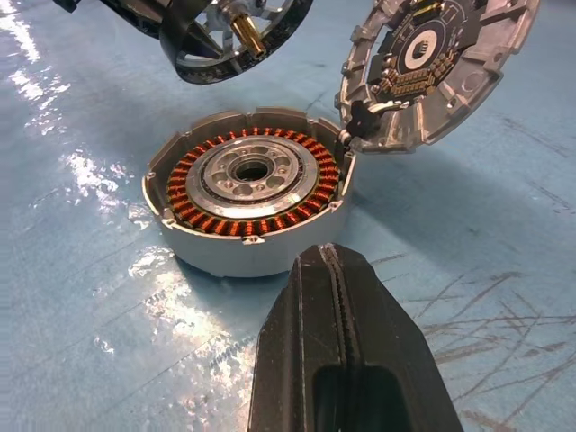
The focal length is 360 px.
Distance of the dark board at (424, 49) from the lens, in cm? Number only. 15
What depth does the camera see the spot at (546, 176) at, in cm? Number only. 20
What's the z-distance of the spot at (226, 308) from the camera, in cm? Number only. 15
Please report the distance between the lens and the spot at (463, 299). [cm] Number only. 15
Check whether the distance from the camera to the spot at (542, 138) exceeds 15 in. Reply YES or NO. NO
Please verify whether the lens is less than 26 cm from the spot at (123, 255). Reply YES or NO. YES
